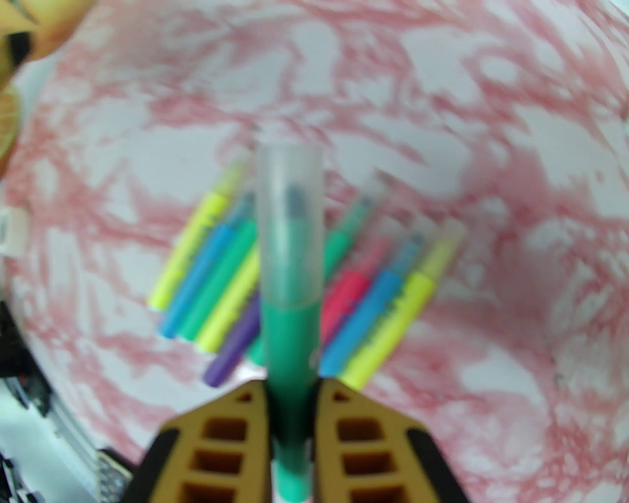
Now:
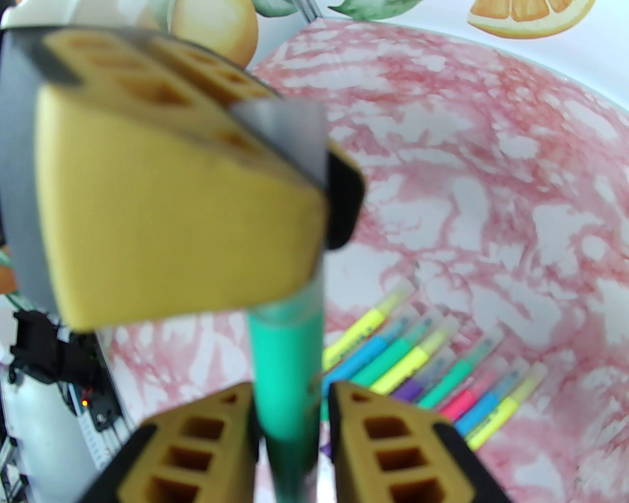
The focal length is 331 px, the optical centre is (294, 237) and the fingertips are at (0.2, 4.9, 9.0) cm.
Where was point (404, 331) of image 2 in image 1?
[251, 209]
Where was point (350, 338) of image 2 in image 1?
[194, 233]
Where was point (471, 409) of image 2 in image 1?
[365, 296]
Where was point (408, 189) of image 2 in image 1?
[240, 53]
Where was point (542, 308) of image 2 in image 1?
[439, 147]
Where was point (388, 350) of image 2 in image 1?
[237, 237]
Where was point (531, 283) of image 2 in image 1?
[415, 118]
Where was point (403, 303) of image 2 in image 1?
[244, 175]
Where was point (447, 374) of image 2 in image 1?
[319, 254]
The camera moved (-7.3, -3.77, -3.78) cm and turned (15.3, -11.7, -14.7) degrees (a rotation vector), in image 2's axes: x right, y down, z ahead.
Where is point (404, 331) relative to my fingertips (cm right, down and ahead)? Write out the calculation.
Same point in image 1: (251, 209)
Lens distortion: too large to triangulate
Depth ≈ 23.9 cm
Right of the camera ≈ 8.6 cm
Down from the camera ≈ 7.3 cm
Offset = (right, down, depth) - fingertips = (8.6, 7.3, 23.9) - (0.2, 4.9, 9.0) = (8.4, 2.4, 14.9) cm
Is that point where the fingertips would close? no
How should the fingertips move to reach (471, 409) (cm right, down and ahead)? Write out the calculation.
Same point in image 1: (365, 296)
Lens distortion: too large to triangulate
Depth ≈ 18.4 cm
Right of the camera ≈ 12.8 cm
Down from the camera ≈ 12.5 cm
Offset = (right, down, depth) - fingertips = (12.8, 12.5, 18.4) - (0.2, 4.9, 9.0) = (12.6, 7.6, 9.4) cm
Is that point where the fingertips would close? no
